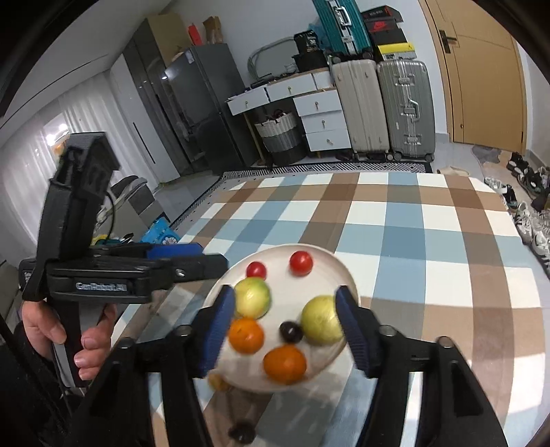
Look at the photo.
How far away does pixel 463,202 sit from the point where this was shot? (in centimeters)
27.9 centimeters
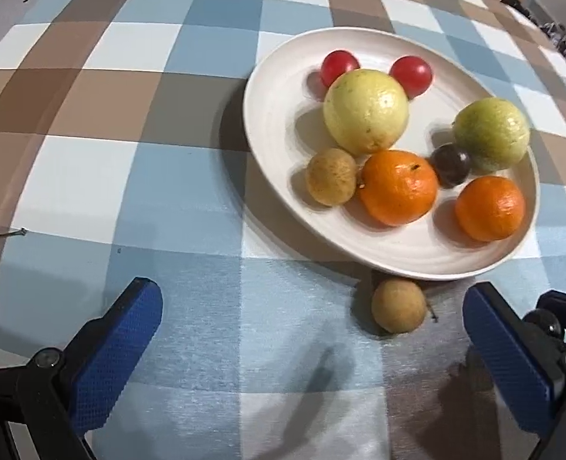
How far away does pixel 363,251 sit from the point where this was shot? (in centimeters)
17.8 centimeters
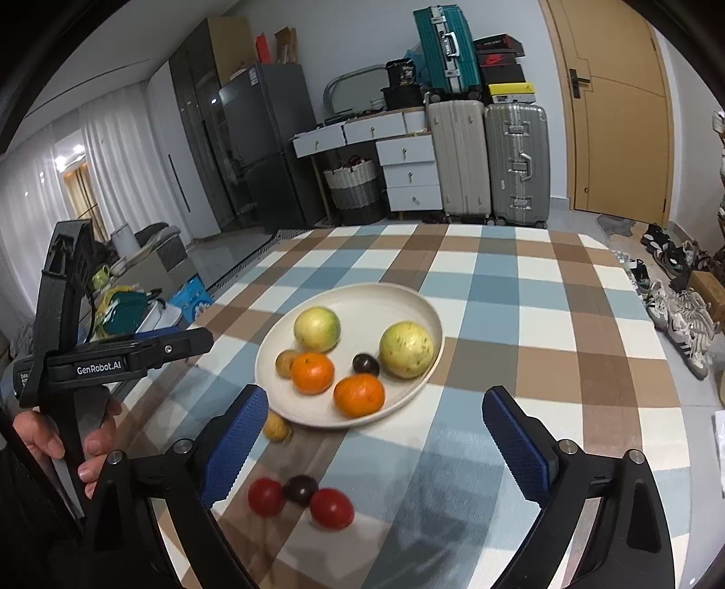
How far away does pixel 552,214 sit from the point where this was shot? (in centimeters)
175.9 centimeters
